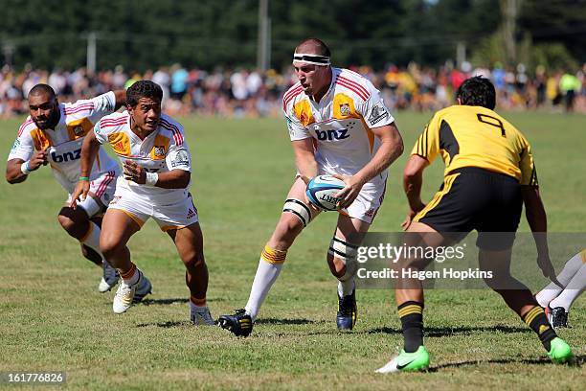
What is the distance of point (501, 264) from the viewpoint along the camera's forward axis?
13.6m

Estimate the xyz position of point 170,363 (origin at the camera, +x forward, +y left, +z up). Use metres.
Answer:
(14.12, 0.81, -1.12)

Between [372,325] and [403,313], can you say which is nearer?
[403,313]

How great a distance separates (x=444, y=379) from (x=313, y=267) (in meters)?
12.3

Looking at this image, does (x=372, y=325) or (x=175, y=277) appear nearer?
(x=372, y=325)

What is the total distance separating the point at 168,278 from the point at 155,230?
27.0ft

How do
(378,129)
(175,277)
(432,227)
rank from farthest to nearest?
(175,277) > (378,129) > (432,227)

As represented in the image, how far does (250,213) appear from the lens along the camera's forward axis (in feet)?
117

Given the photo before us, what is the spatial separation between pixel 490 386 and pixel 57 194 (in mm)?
28729

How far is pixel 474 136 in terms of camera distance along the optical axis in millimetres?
13211

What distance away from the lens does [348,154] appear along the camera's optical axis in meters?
17.2

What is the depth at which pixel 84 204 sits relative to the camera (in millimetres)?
20641

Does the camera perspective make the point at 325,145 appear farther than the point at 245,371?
Yes

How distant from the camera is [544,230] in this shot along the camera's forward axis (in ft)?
44.1

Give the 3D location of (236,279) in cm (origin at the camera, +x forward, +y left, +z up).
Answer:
(2347, 63, -93)

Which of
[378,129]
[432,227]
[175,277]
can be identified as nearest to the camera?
[432,227]

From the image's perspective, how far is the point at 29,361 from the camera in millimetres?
14359

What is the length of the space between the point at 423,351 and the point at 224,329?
309 centimetres

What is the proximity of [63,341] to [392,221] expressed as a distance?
1721 cm

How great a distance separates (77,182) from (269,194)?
19.7 metres

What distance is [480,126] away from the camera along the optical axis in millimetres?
13305

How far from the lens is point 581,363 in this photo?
13.8m

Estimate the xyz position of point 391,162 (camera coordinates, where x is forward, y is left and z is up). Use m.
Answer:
(16.02, -0.74, 0.25)
